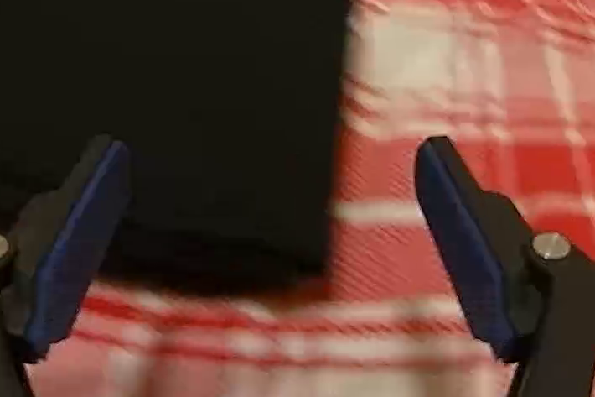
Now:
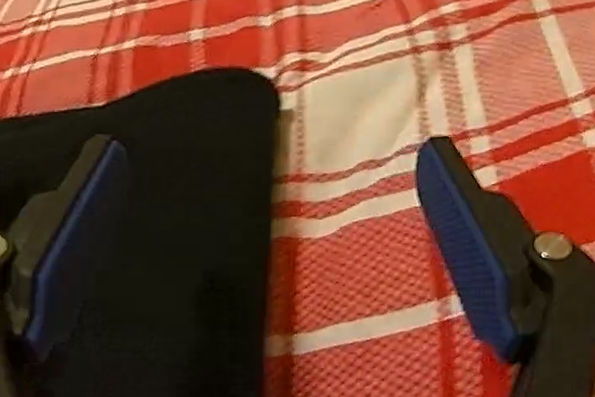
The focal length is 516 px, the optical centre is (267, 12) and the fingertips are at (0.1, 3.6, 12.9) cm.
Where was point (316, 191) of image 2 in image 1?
[365, 99]
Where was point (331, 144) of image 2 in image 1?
[387, 71]
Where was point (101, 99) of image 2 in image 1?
out of view
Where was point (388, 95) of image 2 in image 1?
[430, 53]
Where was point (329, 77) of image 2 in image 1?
[385, 20]
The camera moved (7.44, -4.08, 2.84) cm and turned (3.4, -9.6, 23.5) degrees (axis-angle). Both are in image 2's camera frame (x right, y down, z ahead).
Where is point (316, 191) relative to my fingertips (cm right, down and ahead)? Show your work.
Same point in image 1: (365, 99)
Lens distortion: small
Corrected for the turn = (365, 99) rotated by (-3.4, 9.6, -23.5) degrees = (493, 68)
Shift in x = 493 − 316 = 177 px
Pixels from centre = 493 − 267 = 226 px
Depth = (focal length × move right − pixels from centre × move ahead) ÷ shift = (516 × 7.44 − 226 × 2.84) ÷ 177 = (3839.04 − 641.84) ÷ 177 = 3197.2 ÷ 177 = 18.1 cm
Right of the camera ≈ 1.8 cm
Down from the camera ≈ 6.6 cm
Offset = (right, down, depth) − fingertips = (1.8, 6.6, 18.1) − (0.1, 3.6, 12.9) = (1.7, 3.0, 5.2) cm
Between the fingers? no
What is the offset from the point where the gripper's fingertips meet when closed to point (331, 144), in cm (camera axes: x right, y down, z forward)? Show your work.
Same point in image 1: (387, 71)
Lens distortion: small
Corrected for the turn = (387, 71) rotated by (-3.4, 9.6, -23.5) degrees = (503, 31)
Shift in x = 503 − 331 = 172 px
Pixels from centre = 503 − 267 = 236 px
Depth = (focal length × move right − pixels from centre × move ahead) ÷ shift = (516 × 7.44 − 236 × 2.84) ÷ 172 = (3839.04 − 670.24) ÷ 172 = 3168.8 ÷ 172 = 18.4 cm
Right of the camera ≈ 2.4 cm
Down from the camera ≈ 4.9 cm
Offset = (right, down, depth) − fingertips = (2.4, 4.9, 18.4) − (0.1, 3.6, 12.9) = (2.3, 1.3, 5.5) cm
Between the fingers? no
